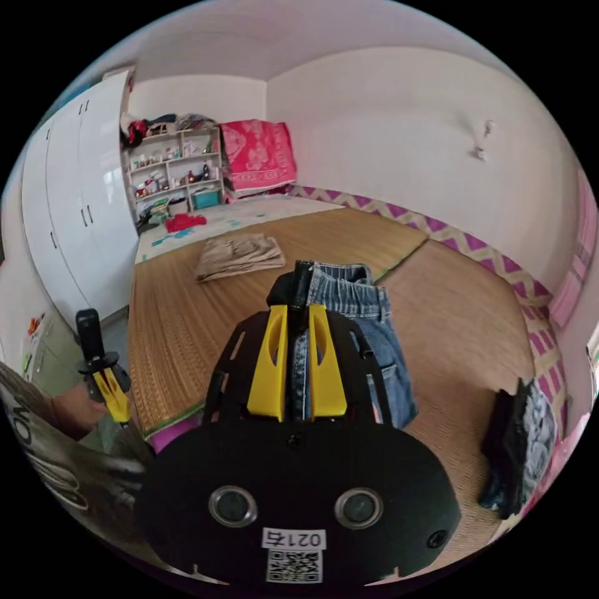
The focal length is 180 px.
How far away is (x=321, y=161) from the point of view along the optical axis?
1838 millimetres

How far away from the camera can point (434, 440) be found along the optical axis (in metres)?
0.288

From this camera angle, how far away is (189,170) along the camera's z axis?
1.724 m

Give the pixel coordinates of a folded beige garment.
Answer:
(239, 254)

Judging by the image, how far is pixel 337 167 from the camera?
174.9cm

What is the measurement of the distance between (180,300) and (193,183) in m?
2.289

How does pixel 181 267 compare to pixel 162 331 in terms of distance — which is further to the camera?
pixel 181 267

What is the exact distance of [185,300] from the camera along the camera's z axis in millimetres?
591

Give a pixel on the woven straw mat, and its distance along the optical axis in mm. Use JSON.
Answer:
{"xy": [186, 324], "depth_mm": 504}

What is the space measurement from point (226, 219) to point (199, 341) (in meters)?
1.369

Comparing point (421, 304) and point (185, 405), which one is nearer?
point (185, 405)

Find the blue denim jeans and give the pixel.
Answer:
[349,306]

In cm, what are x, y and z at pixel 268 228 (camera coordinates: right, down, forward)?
(-24.5, -57.6, 121.2)

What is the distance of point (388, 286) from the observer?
0.755 m

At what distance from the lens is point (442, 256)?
108.0 centimetres

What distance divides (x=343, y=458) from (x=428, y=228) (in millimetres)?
1975

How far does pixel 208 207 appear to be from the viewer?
207.6 centimetres

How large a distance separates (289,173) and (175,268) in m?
2.278

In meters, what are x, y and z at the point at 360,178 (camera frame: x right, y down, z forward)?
(0.655, -1.455, 1.639)

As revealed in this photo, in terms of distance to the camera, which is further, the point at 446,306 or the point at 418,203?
the point at 418,203
